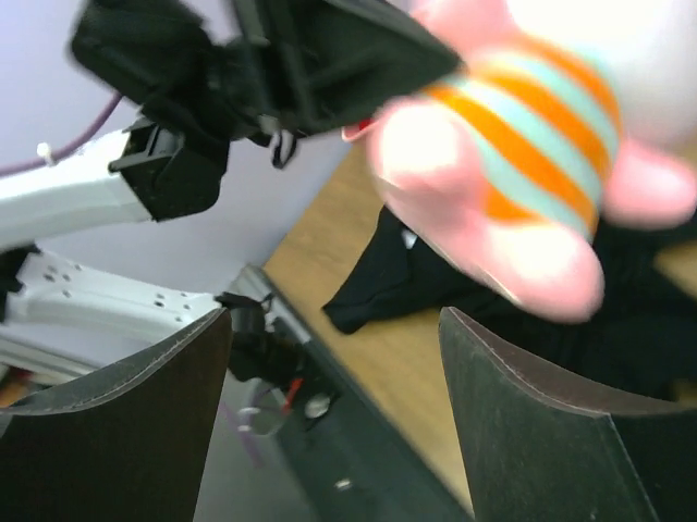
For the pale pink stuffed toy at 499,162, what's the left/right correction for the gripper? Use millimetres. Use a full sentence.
I need to move sideways to line up with the pale pink stuffed toy at 499,162, and the move is 57 mm to the right.
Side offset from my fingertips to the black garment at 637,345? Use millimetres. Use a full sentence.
Relative to the jaws, the side-to-side position of the black garment at 637,345 is 227 mm to the right.
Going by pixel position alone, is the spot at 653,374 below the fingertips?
Yes.
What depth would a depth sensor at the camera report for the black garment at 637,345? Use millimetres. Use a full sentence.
The scene depth at the black garment at 637,345 is 325 mm.
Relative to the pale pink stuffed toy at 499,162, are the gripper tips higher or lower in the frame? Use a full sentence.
The gripper tips are lower in the frame.
